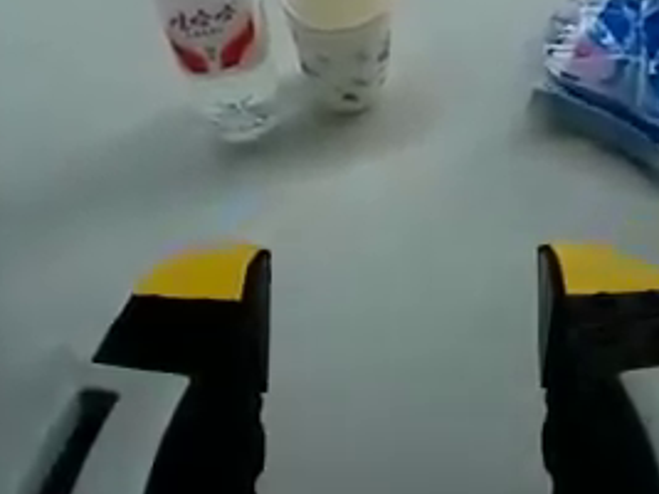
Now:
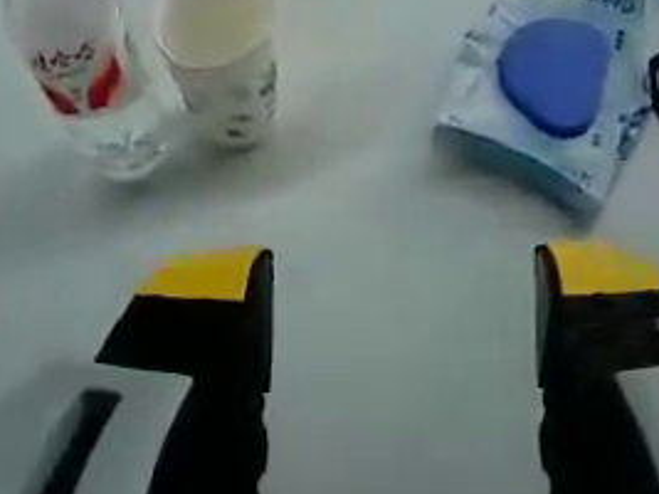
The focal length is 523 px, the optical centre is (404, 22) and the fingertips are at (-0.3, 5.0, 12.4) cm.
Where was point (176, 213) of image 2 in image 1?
[288, 171]
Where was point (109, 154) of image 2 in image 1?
[227, 114]
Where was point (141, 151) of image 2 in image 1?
[252, 116]
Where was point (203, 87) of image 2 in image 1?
[326, 52]
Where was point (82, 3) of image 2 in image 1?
out of view
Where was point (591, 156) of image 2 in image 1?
out of view
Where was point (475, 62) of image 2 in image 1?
[561, 42]
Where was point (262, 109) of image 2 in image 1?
[376, 76]
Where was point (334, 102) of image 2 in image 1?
[434, 74]
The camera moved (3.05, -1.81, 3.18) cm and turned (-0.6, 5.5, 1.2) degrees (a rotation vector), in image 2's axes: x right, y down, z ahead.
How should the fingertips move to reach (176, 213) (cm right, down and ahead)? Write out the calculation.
Match in image 1: (288, 171)
Lens distortion: too large to triangulate
Estimated depth: about 24.4 cm
Right of the camera: about -12.1 cm
Down from the camera: about 10.1 cm
From the fingertips = (right, down, depth) - fingertips = (-12.1, 10.1, 24.4) - (-0.3, 5.0, 12.4) = (-11.8, 5.1, 12.0) cm
Between the fingers? no
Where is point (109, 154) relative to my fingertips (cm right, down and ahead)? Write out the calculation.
Match in image 1: (227, 114)
Lens distortion: too large to triangulate
Estimated depth: about 23.8 cm
Right of the camera: about -15.6 cm
Down from the camera: about 7.0 cm
From the fingertips = (right, down, depth) - fingertips = (-15.6, 7.0, 23.8) - (-0.3, 5.0, 12.4) = (-15.3, 2.0, 11.4) cm
Between the fingers? no
